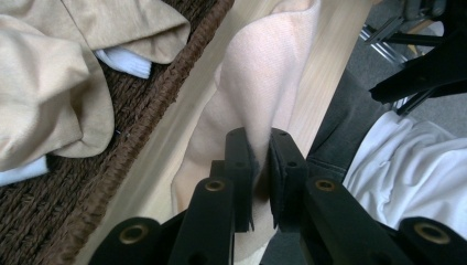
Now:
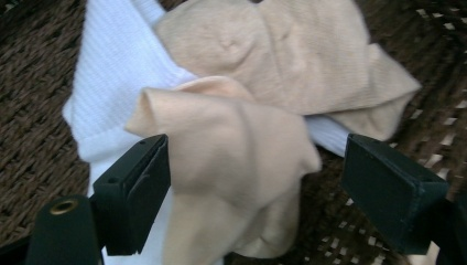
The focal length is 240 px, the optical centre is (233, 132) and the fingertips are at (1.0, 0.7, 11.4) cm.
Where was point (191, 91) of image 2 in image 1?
out of view
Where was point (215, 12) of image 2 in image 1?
out of view
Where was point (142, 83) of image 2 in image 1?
out of view
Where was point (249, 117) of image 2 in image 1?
[29, 43]
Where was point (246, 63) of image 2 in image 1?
[34, 8]
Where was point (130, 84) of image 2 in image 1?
out of view
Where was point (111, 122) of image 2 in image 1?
out of view
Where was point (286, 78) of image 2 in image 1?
[80, 21]
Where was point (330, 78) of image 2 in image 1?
[114, 18]
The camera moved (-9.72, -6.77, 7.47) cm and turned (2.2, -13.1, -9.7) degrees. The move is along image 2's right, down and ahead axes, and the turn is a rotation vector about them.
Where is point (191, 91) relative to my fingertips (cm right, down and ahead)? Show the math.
Match in image 1: out of view, so can't triangulate
Estimated depth ≈ 12.0 cm
Right of the camera = (x − centre x) × depth / focal length = (191 − 233) × 12.0 / 240 = -2.1 cm
Down from the camera = (y − centre y) × depth / focal length = (91 − 132) × 12.0 / 240 = -2.0 cm
From the fingertips = (right, down, depth) − fingertips = (-2.1, -2.0, 12.0) − (1.0, 0.7, 11.4) = (-3.1, -2.7, 0.6) cm
Between the fingers? no
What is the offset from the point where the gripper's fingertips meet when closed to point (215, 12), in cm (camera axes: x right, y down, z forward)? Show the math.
Match in image 1: out of view, so can't triangulate
Estimated depth ≈ 13.4 cm
Right of the camera = (x − centre x) × depth / focal length = (215 − 233) × 13.4 / 240 = -1.0 cm
Down from the camera = (y − centre y) × depth / focal length = (12 − 132) × 13.4 / 240 = -6.7 cm
From the fingertips = (right, down, depth) − fingertips = (-1.0, -6.7, 13.4) − (1.0, 0.7, 11.4) = (-2.0, -7.4, 2.0) cm
Between the fingers? no
